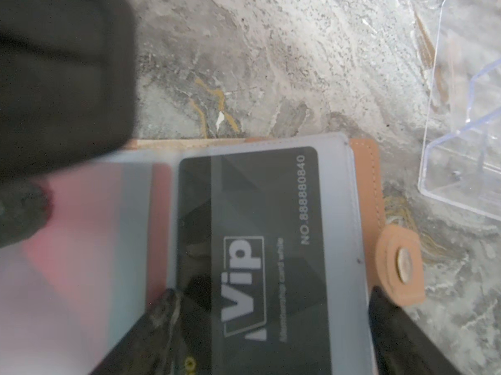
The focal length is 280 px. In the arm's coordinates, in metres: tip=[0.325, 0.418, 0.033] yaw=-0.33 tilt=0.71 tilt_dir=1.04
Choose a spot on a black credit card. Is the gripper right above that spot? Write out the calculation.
Black credit card: pixel (249, 245)
Going straight down, the gripper lands at: (277, 303)
Error right in the picture ≈ -0.010 m
Error up in the picture ≈ 0.018 m
Picture right, in the arm's axes = (cos(yaw), sin(yaw)) = (cos(-0.33), sin(-0.33)) = (0.946, -0.324)
Picture up, in the arm's axes = (-sin(yaw), cos(yaw)) = (0.324, 0.946)
Move = error right × picture right + error up × picture up = -0.010 × (0.946, -0.324) + 0.018 × (0.324, 0.946) = (-0.004, 0.020) m
Target = tip + move = (0.325, 0.418) + (-0.004, 0.020) = (0.321, 0.438) m
Length of the move = √((-0.004)² + 0.020²) = 0.02040 m
Lined up (within 0.02 m)? 0.02040 ≥ 0.02, so no
